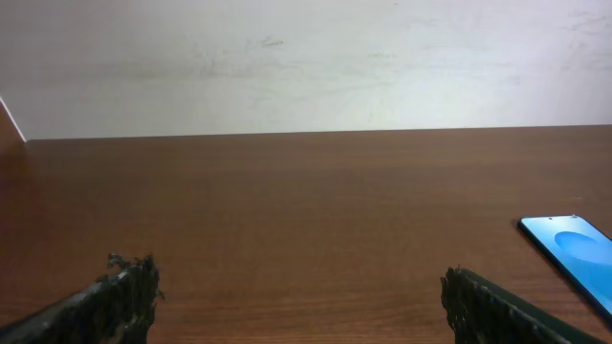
How far do you reckon the point at (290, 72) is from the point at (496, 151) in centimeters? Answer: Around 39.1 centimeters
Where in the image can you see a white wall? Answer: (306, 57)
